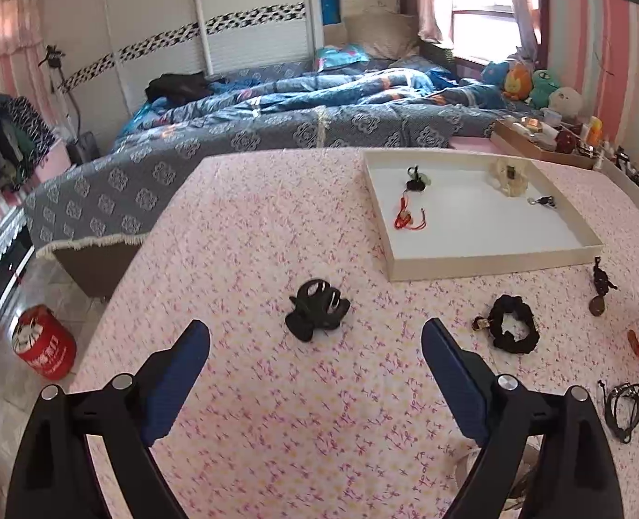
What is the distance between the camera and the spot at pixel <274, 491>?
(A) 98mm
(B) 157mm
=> B
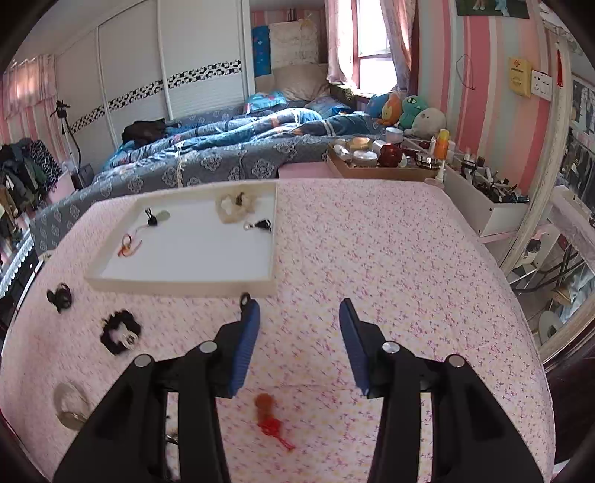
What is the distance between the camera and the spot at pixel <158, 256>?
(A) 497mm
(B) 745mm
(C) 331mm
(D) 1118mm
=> C
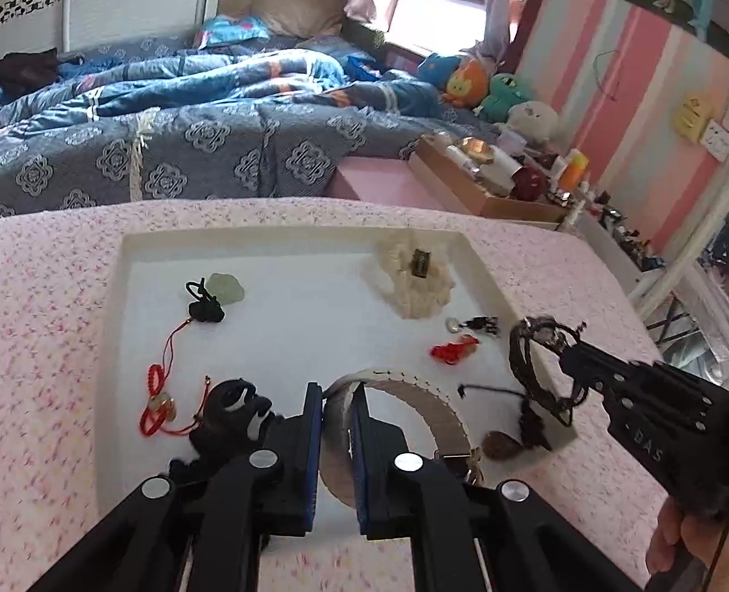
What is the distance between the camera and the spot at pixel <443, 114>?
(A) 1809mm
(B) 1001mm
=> B
